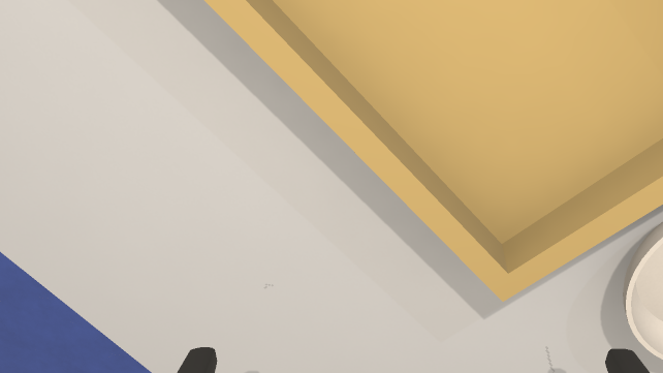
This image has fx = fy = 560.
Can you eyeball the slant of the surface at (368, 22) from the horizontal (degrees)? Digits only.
0

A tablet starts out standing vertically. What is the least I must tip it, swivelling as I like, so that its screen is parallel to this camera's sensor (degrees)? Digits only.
61

